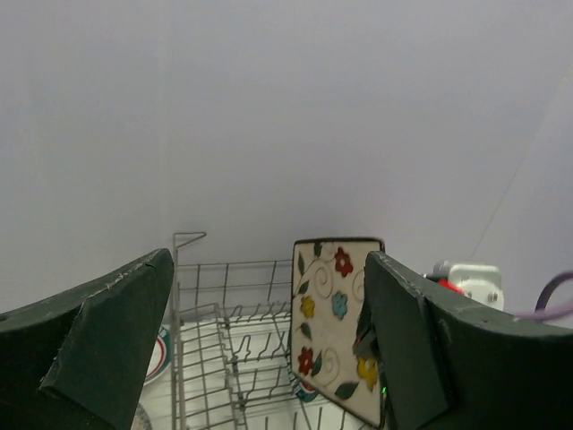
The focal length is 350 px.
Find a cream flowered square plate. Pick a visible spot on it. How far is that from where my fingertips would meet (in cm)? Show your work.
Where the fingertips would meet: at (266, 258), depth: about 14.9 cm
Cream flowered square plate: at (329, 264), depth: about 49.6 cm
Ahead = object depth - fingertip depth = 49.6 - 14.9 = 34.7 cm
Right of the fingertips: about 7.5 cm
Down from the fingertips: about 4.9 cm
Distance = sqrt(ahead^2 + right^2 + down^2) = sqrt(34.7^2 + 7.5^2 + 4.9^2) = 35.8 cm
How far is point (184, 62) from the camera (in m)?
0.541
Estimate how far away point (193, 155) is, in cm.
62.3
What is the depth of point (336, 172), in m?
0.724
